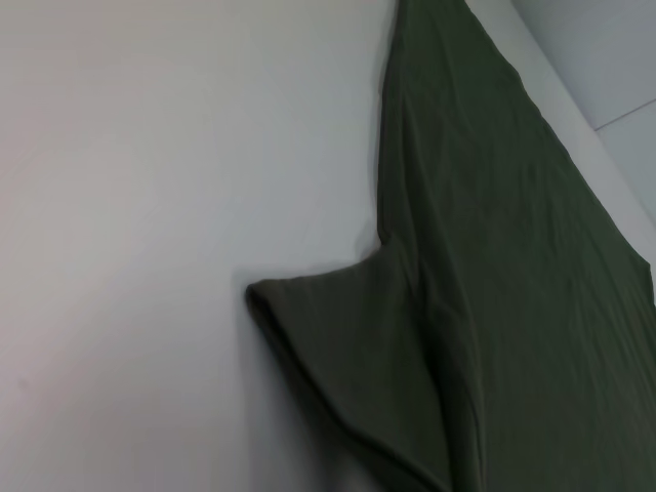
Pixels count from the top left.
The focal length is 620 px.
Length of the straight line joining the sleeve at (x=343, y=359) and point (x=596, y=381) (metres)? Around 0.306 metres.
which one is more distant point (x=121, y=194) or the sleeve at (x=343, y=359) The sleeve at (x=343, y=359) is further.
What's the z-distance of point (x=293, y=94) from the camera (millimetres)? Around 281 millimetres.
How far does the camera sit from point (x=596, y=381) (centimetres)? Maybe 45.7 centimetres.
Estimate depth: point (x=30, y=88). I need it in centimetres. Estimated at 16.9 centimetres.
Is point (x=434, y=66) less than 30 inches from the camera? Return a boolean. True
